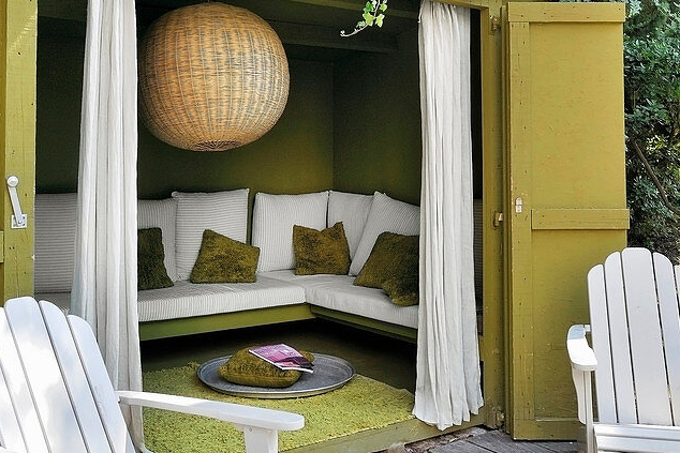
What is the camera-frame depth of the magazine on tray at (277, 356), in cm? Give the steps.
Opposite edges: (248, 349), (312, 372)
Physical size across the view ~ 36.6 cm
Size in the image = sqrt((312 - 248)**2 + (372 - 349)**2) = 68 px
Focal length ~ 750 px
Distance from the camera = focal length * physical size / size in the image = 750 * 36.6 / 68 = 403.7 cm
